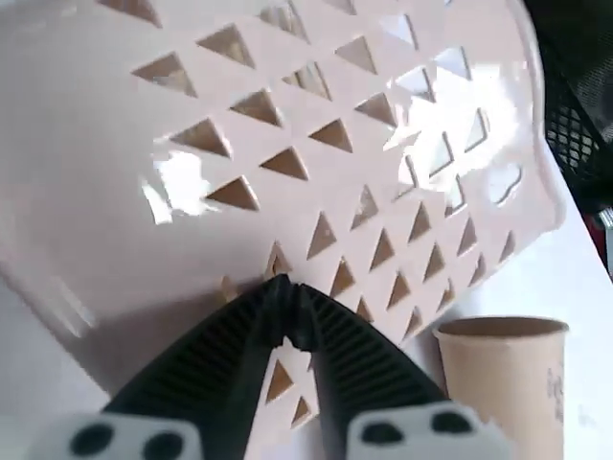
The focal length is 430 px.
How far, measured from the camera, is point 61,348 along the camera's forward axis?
0.144 m

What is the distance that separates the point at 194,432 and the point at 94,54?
0.090m

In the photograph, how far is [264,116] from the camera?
13.0 cm

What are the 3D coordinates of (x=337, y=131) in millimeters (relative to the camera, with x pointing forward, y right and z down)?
(147, 7, -34)

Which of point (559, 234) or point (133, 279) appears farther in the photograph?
point (559, 234)

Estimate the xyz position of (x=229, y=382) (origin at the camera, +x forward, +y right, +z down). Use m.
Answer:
(0.091, -0.018, 0.032)

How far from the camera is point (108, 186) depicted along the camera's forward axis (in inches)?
4.32

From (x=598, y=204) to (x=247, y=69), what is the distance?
296mm

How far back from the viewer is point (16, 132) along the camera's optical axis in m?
0.099

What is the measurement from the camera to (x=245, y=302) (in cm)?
11.8

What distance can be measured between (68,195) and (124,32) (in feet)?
0.141

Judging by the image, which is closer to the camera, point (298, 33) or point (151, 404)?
point (151, 404)

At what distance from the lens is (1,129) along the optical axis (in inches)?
3.84

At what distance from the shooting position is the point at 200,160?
0.121 meters

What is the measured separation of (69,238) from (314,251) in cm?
7.1

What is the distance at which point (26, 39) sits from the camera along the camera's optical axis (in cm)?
9.9

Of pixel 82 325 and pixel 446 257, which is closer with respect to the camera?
pixel 82 325

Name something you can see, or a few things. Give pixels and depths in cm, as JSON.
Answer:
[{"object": "tipped basket", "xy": [192, 134], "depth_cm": 11.9}]
